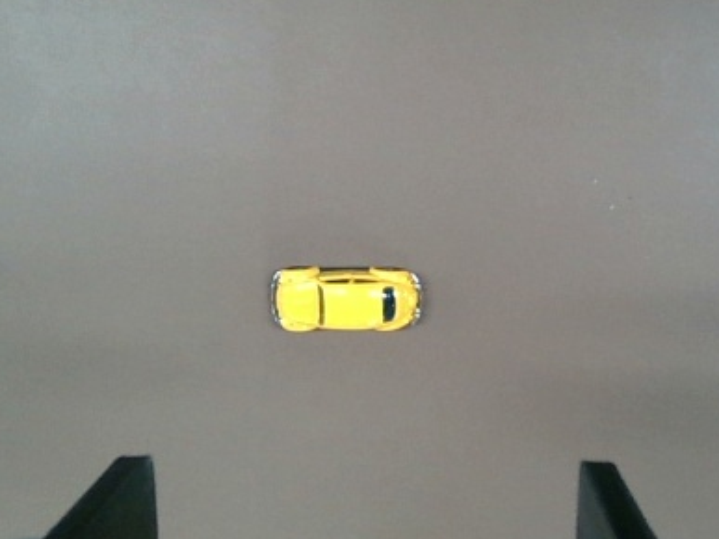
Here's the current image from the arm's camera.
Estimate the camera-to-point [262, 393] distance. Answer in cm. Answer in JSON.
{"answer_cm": 57.4}
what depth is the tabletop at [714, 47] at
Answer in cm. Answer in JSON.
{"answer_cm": 49.7}
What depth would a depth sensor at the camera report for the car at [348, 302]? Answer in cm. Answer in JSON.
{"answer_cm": 52.3}
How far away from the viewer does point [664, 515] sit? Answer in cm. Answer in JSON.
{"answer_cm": 55.9}
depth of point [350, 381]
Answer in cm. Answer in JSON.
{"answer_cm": 56.6}
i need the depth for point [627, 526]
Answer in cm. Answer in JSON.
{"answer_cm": 12.0}
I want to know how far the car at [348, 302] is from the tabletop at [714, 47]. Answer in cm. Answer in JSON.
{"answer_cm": 32.7}
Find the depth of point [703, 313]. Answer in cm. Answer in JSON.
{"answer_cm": 53.1}
